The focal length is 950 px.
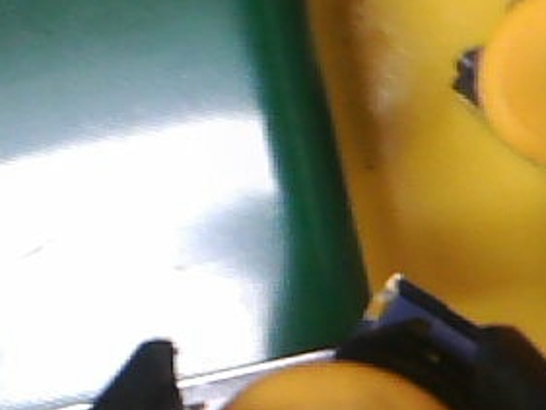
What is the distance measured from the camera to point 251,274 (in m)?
0.204

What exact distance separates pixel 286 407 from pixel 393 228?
0.170 metres

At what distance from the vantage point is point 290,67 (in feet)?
0.662

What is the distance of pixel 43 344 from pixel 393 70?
0.118 meters

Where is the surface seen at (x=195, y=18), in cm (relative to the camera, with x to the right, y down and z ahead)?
(-1.7, -4.0, 20.2)

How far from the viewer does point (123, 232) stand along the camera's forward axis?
207 millimetres

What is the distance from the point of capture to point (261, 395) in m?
0.103

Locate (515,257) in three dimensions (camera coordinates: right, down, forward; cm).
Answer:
(6.7, 1.4, 26.2)

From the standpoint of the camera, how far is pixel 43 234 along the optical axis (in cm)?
21.0

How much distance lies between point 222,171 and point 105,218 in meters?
0.027

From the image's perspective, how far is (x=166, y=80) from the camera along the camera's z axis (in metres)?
0.204

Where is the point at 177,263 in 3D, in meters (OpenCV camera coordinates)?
(-0.020, 0.012, 0.206)

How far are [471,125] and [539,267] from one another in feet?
0.142

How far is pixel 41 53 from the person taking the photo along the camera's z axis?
0.681ft

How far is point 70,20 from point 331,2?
0.264ft

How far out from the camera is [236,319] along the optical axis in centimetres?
20.5

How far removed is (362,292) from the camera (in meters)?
0.206

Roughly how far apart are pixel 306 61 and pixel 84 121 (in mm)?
49
